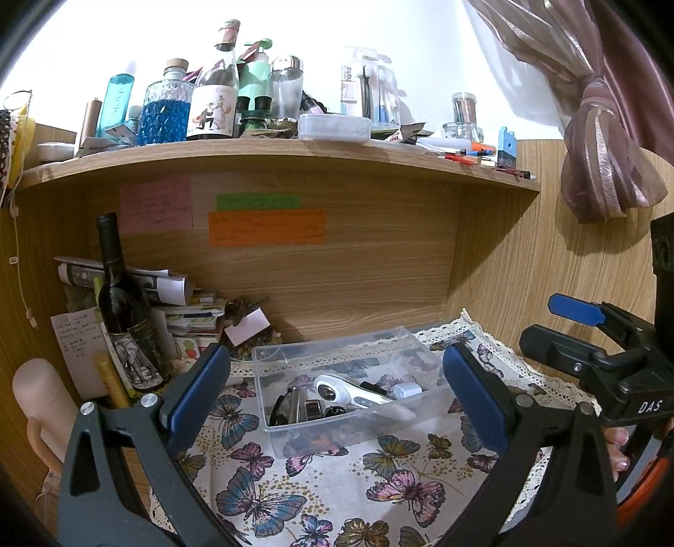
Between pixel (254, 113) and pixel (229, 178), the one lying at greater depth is pixel (229, 178).
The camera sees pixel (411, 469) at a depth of 23.5 centimeters.
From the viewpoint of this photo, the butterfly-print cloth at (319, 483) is 21.9 centimeters away.
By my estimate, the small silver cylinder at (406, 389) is 33.3 centimeters from the camera.
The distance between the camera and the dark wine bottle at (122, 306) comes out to 22.1 centimeters.
